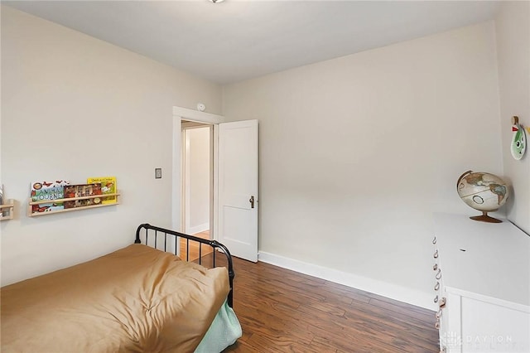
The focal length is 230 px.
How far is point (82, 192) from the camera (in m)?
2.10
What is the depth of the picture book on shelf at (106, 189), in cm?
228.1
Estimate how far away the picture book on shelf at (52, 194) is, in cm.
190.2
